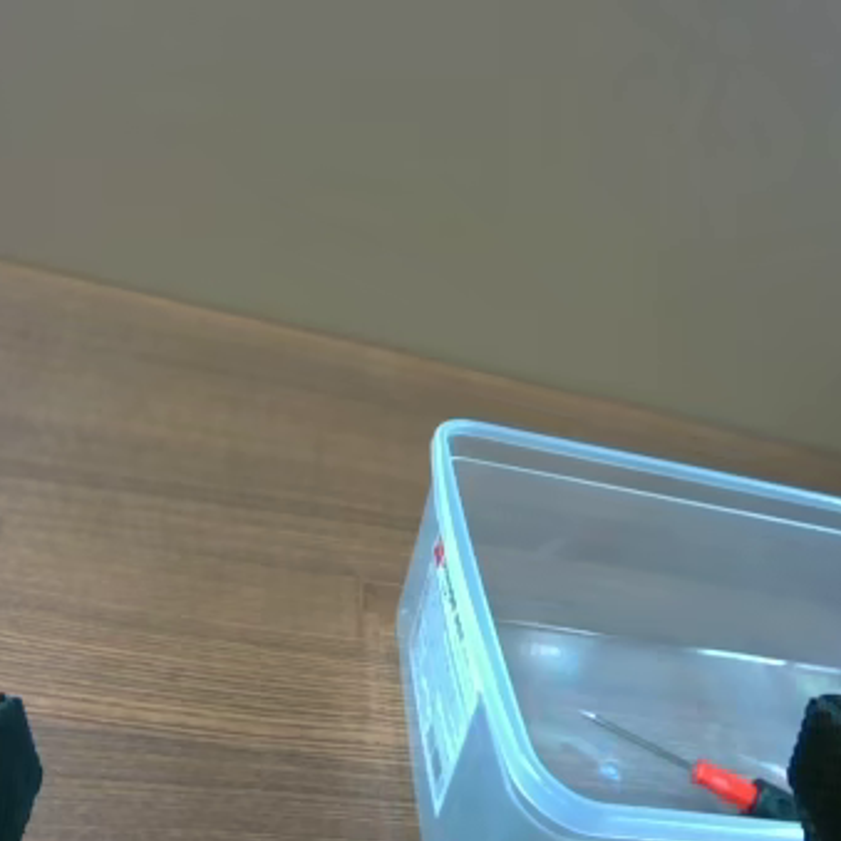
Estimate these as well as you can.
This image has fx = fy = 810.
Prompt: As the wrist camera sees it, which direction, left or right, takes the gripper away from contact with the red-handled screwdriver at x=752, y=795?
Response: left

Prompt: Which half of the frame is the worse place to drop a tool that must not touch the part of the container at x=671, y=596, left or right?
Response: right

